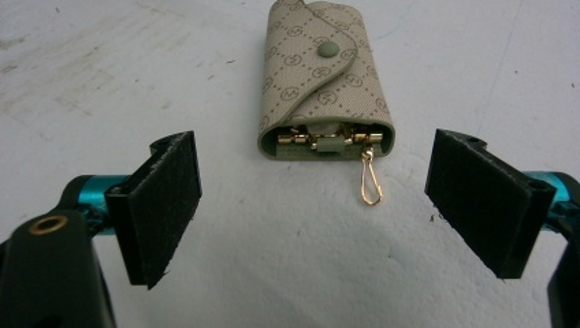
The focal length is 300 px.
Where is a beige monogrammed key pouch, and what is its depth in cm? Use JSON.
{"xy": [324, 120], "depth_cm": 12.6}
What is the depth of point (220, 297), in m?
0.11
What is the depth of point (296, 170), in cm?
14.0
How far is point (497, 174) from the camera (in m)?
0.07
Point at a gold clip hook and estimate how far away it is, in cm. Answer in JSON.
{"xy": [367, 153], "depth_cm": 13.8}
